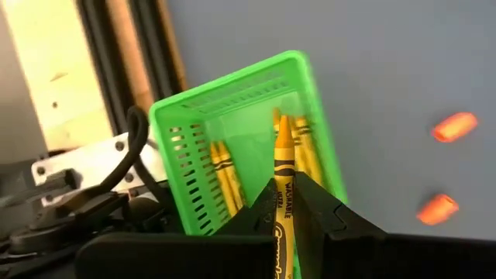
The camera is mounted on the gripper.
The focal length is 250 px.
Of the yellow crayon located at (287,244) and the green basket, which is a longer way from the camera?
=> the green basket
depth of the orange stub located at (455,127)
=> ~16.9 cm
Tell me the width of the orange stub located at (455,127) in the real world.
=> ~1.5 cm
